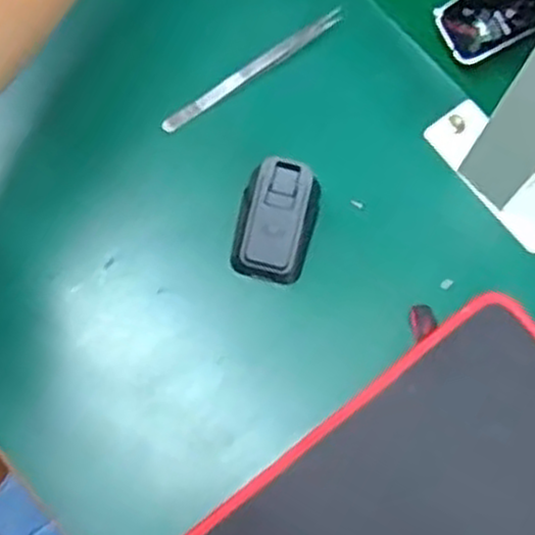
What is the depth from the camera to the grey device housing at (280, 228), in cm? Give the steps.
Edges: (293, 161), (262, 280)
Actual size across the line of sight ≈ 7.1 cm
Size in the image = √((293 - 262)² + (280 - 161)²) = 123 px
Focal length ≈ 800 px
Depth = focal length × actual size / size in the image = 800 × 7.1 / 123 = 46.2 cm
